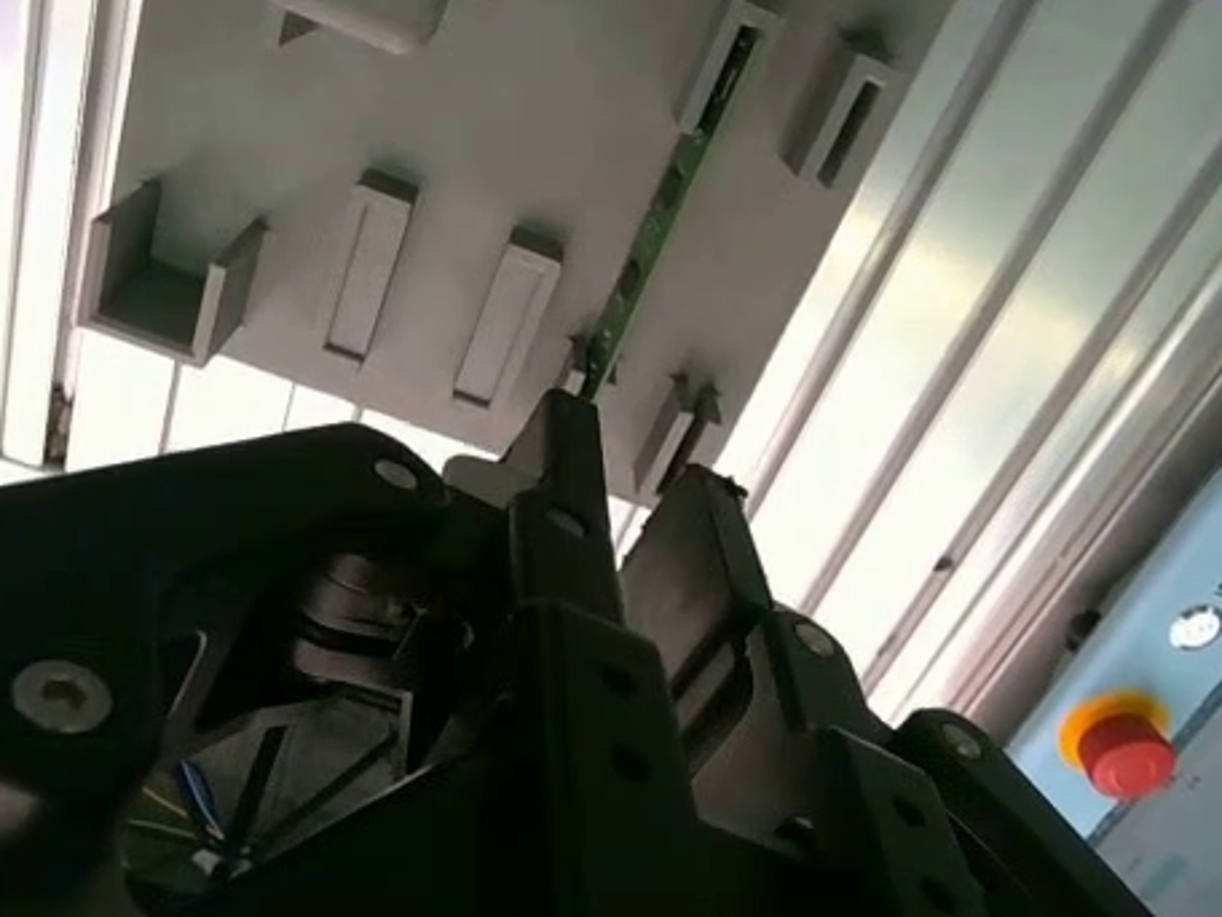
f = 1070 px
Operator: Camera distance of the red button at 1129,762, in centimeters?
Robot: Close to 35.8 centimeters.
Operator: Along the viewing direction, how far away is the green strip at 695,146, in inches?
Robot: Maybe 11.7 inches.
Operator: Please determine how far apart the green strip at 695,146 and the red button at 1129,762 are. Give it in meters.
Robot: Approximately 0.250 meters.
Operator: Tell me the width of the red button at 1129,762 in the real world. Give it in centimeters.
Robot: That'd be about 2.8 centimeters.
